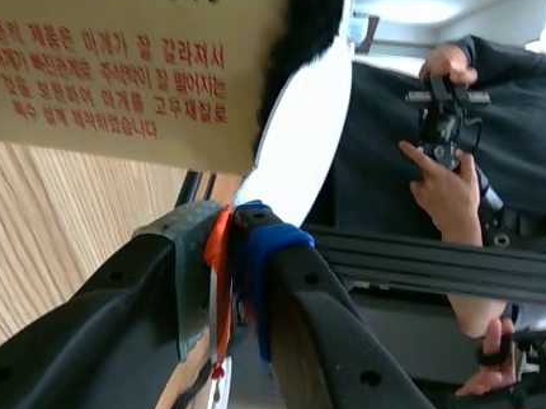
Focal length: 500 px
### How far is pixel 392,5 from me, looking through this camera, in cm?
about 272.8 cm

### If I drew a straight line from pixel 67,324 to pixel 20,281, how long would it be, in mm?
about 153 mm

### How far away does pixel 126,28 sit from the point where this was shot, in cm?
about 12.7 cm

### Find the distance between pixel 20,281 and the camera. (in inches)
about 8.0 in

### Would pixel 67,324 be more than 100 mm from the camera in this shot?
nope

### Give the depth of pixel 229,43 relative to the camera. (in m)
about 0.125 m

